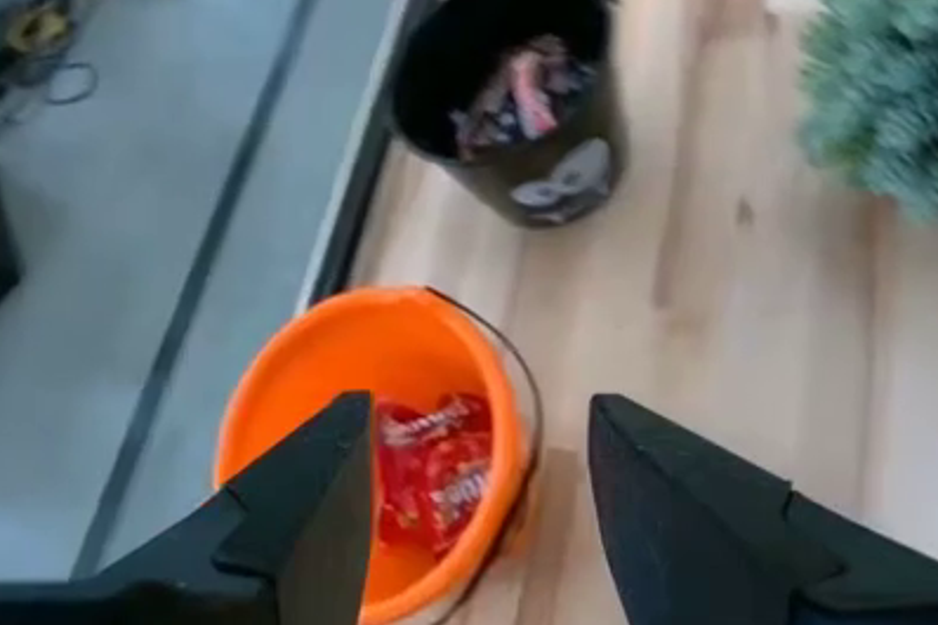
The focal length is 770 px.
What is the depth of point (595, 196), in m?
0.501
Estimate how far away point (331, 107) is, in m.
1.955
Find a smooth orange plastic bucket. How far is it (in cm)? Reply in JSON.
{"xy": [385, 343], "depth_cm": 42.7}
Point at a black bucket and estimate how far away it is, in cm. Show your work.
Pixel: (545, 178)
Edges: (395, 106), (616, 88)
Apparent size = sqrt((616 - 395)**2 + (106 - 88)**2) = 222 px
Actual size ~ 14.0 cm
Depth = focal length * actual size / apparent size = 770 * 14.0 / 222 = 48.6 cm
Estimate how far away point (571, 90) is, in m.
0.483
